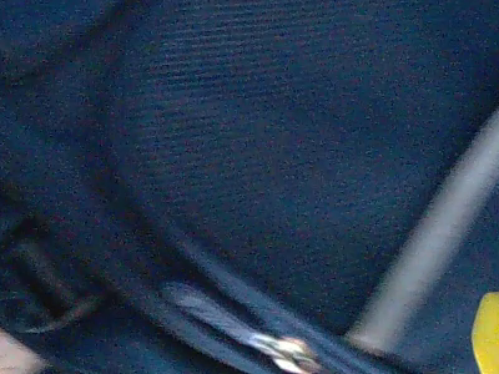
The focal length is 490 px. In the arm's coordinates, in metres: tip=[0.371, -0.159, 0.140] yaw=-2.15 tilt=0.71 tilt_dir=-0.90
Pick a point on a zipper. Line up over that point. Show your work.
Zipper: at (292, 354)
Where the gripper would land: (191, 292)
Offset right in the image ≈ 0.031 m
Offset up in the image ≈ -0.018 m
Image right, in the arm's axes = (cos(yaw), sin(yaw)) = (cos(-2.15), sin(-2.15)) = (-0.547, -0.837)
Image up, in the arm's axes = (-sin(yaw), cos(yaw)) = (0.837, -0.547)
Move = offset right · image right + offset up · image up = 0.031 · (-0.547, -0.837) + (-0.018) · (0.837, -0.547) = (-0.032, -0.016) m
Goal = tip + move = (0.371, -0.159) + (-0.032, -0.016) = (0.339, -0.175) m
Distance to move = √((-0.032)² + (-0.016)²) = 0.036 m
Lined up before the move (within 0.02 m)? 0.036 ≥ 0.02, so no
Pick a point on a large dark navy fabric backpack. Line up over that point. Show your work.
Large dark navy fabric backpack: at (237, 109)
Where the gripper would land: (191, 292)
Offset right in the image ≈ 0.011 m
Offset up in the image ≈ 0.051 m
Image right, in the arm's axes = (cos(yaw), sin(yaw)) = (cos(-2.15), sin(-2.15)) = (-0.547, -0.837)
Image up, in the arm's axes = (-sin(yaw), cos(yaw)) = (0.837, -0.547)
Move = offset right · image right + offset up · image up = 0.011 · (-0.547, -0.837) + 0.051 · (0.837, -0.547) = (0.037, -0.037) m
Goal = tip + move = (0.371, -0.159) + (0.037, -0.037) = (0.408, -0.196) m
Distance to move = √(0.037² + (-0.037)²) = 0.052 m
Lined up before the move (within 0.02 m)? 0.052 ≥ 0.02, so no
